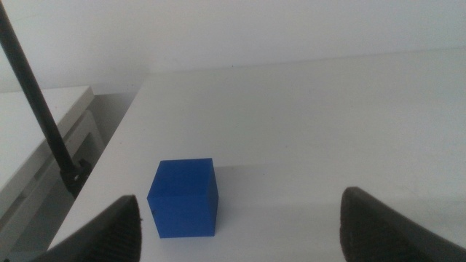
the black rod along-axis offset from the gripper tips - 10.7 inches
the blue cube along-axis offset from the gripper tips - 4.7 inches
Up or down in image to aim the fingers at the black rod - up
lateral correction for the black rod - left: 9.8 inches
